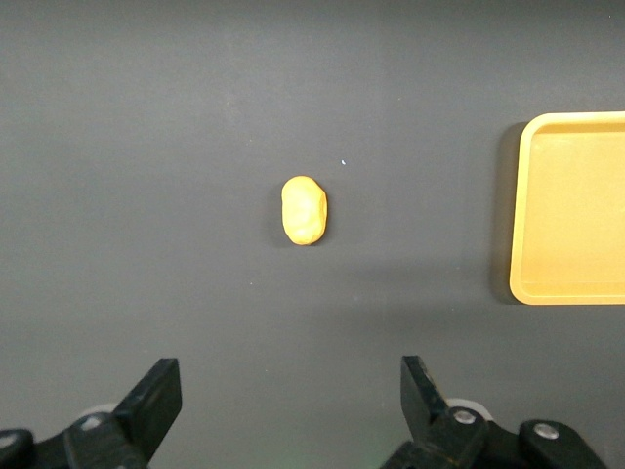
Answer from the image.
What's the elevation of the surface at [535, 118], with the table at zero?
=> 2.7 centimetres.
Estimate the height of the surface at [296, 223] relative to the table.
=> 4.7 centimetres.
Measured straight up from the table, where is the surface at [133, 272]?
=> 0.0 centimetres.
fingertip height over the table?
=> 40.1 centimetres.
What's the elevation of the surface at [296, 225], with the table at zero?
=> 4.8 centimetres.
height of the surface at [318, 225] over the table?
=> 4.1 centimetres.
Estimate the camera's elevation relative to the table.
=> 55.1 centimetres.
